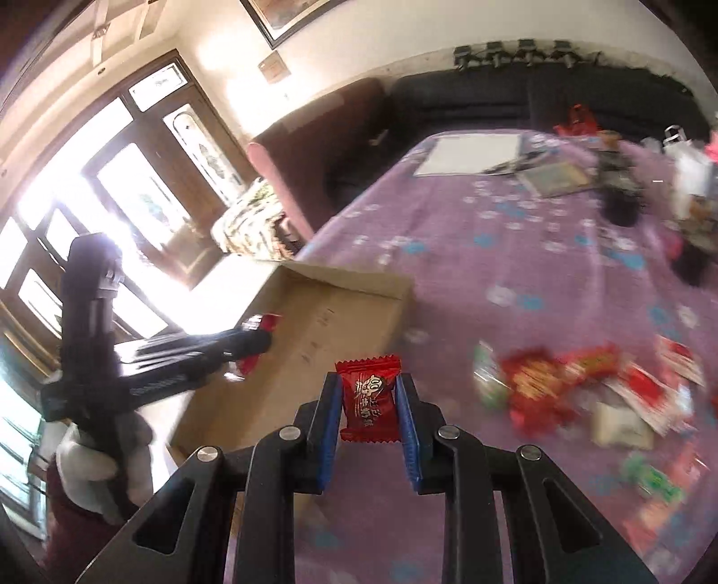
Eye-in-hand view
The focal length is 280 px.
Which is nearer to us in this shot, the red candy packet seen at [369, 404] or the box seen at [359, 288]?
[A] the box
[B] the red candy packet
B
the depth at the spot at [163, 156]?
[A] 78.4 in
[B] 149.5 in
A
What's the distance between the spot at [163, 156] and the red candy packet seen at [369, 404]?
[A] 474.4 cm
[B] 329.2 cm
B
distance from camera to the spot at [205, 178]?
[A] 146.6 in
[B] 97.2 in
B
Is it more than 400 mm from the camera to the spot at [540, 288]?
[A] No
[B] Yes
A
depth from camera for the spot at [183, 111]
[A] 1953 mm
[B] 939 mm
A
